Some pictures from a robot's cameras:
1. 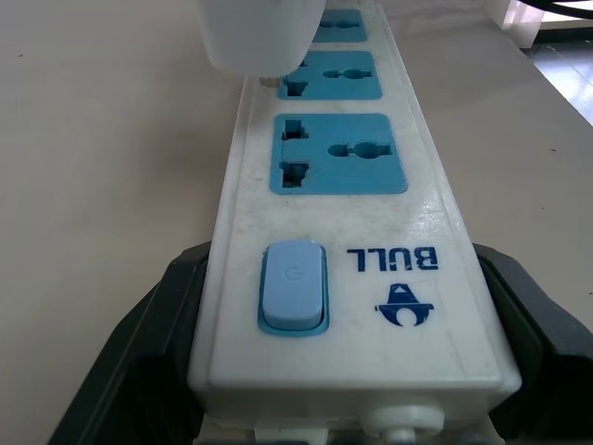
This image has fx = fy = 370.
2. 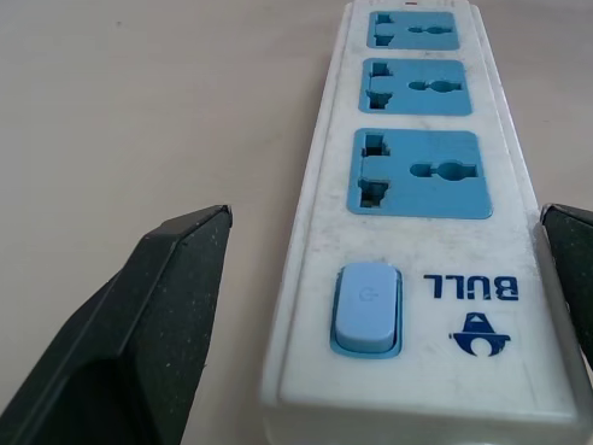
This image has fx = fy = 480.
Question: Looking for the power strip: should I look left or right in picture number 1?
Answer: Right

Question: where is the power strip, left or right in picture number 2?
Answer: Right

